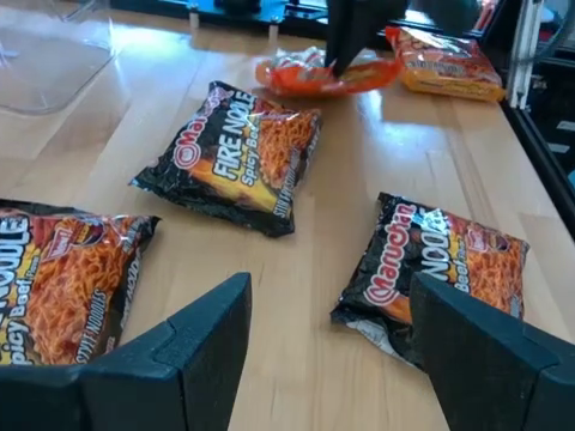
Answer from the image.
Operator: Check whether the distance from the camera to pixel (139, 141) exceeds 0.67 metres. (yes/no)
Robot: no
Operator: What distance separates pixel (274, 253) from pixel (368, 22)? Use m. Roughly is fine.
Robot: 0.21 metres
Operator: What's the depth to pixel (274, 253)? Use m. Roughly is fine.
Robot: 0.29 metres
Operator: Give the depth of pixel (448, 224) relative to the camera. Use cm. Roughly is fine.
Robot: 28 centimetres
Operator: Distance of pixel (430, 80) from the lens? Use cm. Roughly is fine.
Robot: 45 centimetres
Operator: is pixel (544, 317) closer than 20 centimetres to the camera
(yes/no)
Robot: no
